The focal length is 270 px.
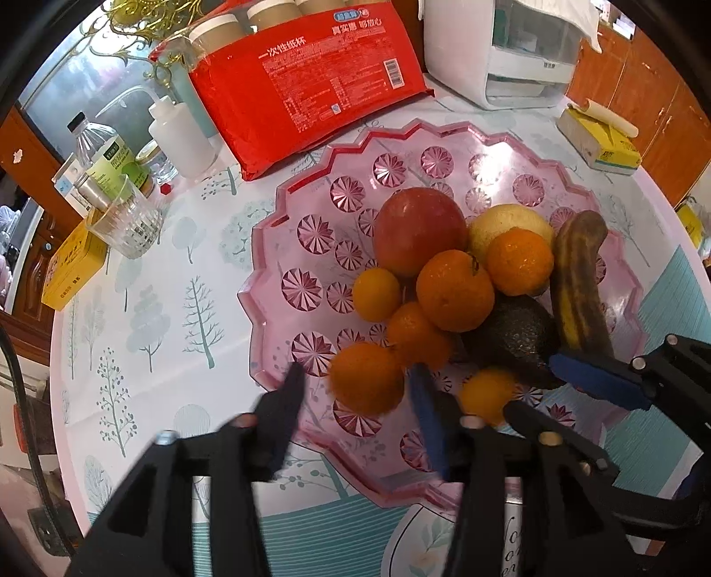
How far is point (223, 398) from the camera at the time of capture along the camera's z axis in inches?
7.66

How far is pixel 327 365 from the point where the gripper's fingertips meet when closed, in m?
0.029

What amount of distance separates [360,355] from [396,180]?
0.530 ft

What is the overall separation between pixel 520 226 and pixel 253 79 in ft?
0.882

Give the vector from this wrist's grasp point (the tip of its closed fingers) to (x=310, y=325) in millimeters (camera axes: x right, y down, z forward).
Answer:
(-26, -20, 35)

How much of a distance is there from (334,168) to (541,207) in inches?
6.91

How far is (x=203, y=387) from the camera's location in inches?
7.87

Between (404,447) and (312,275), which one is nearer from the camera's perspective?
(404,447)

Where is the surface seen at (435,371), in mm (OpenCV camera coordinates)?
(50, 43, 159)

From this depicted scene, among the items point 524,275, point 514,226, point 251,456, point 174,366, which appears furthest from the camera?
point 174,366

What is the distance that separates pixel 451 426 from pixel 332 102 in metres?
0.313

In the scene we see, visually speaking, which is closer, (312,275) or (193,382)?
(312,275)

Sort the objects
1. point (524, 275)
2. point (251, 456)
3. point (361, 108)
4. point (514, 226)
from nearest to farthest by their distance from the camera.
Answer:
point (251, 456) < point (524, 275) < point (514, 226) < point (361, 108)

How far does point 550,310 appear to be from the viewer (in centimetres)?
13.2

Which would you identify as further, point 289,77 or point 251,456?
point 289,77

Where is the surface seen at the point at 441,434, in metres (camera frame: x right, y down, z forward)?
(0.026, 0.039, 0.070)

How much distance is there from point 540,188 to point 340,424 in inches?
9.30

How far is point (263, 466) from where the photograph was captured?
0.206ft

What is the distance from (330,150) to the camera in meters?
0.183

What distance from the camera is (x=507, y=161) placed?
18.8cm

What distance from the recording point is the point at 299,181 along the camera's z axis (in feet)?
0.586

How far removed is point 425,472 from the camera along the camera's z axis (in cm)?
11.4

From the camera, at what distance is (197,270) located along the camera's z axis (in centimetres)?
24.5

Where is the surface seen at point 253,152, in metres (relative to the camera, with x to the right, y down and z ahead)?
(-0.106, -0.158, 0.245)

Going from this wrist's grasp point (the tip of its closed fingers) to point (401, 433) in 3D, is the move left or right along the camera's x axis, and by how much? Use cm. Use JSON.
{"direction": "right", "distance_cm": 2.7}

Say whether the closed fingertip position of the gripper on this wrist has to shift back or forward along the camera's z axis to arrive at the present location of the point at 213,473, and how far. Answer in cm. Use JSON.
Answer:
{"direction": "back", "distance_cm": 7.8}

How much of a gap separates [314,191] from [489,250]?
12.5cm
